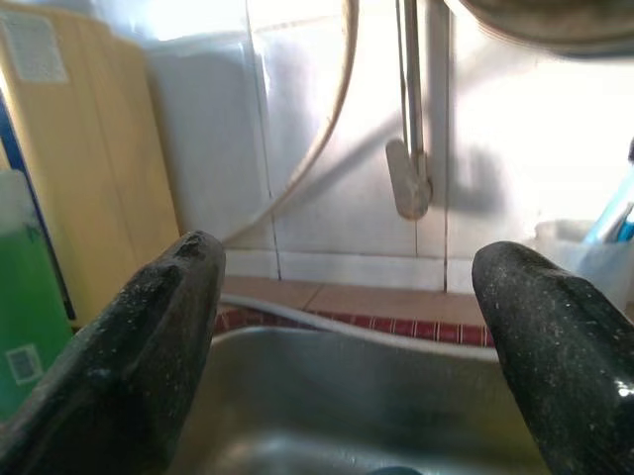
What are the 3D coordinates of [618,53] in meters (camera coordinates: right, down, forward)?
(0.224, -0.132, 0.297)

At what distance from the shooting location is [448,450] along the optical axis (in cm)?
35.9

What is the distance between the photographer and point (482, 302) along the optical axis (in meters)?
0.10

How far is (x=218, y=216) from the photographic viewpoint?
480mm

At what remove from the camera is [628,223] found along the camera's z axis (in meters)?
0.28

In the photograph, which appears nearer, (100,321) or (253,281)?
(100,321)

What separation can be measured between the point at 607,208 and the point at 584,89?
0.10m

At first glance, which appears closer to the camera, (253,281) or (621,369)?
(621,369)

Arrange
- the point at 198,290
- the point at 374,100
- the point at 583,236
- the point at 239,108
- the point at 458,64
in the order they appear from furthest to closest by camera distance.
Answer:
1. the point at 239,108
2. the point at 374,100
3. the point at 458,64
4. the point at 583,236
5. the point at 198,290

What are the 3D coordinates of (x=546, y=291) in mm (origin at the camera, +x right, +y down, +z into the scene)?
(43, 11, 74)

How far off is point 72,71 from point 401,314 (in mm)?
362

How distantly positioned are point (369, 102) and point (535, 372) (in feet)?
1.12

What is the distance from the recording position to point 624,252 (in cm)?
29.2

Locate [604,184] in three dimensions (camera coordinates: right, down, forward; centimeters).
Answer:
(24.4, -3.9, 33.8)

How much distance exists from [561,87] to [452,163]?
0.341 feet

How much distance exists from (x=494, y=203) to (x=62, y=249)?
0.38 metres

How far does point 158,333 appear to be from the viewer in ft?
0.21

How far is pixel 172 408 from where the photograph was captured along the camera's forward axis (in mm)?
67

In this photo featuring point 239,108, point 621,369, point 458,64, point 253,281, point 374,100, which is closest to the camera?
point 621,369

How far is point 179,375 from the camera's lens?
0.07 metres

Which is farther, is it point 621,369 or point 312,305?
point 312,305

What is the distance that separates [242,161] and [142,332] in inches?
15.95

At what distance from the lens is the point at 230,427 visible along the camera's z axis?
39.5 cm
